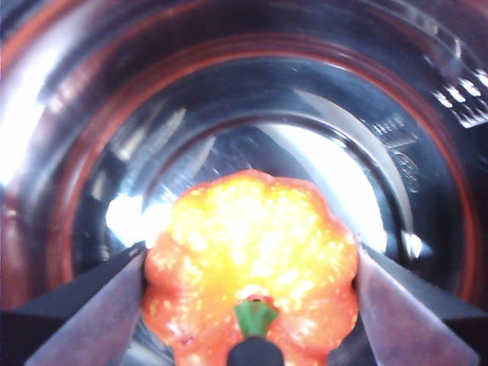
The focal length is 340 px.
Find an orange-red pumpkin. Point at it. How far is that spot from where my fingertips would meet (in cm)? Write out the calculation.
Where the fingertips would meet: pixel (249, 248), depth ~ 13.4 cm
Orange-red pumpkin: pixel (252, 267), depth ~ 10.6 cm
Ahead = object depth - fingertip depth = 10.6 - 13.4 = -2.8 cm
Right of the fingertips ~ 0.1 cm
Down from the fingertips ~ 0.1 cm
Distance = sqrt(ahead**2 + right**2 + down**2) = sqrt((-2.8)**2 + 0.1**2 + 0.1**2) = 2.8 cm
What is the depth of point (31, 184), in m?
0.127
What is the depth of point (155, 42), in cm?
12.9
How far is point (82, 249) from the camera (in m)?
0.153
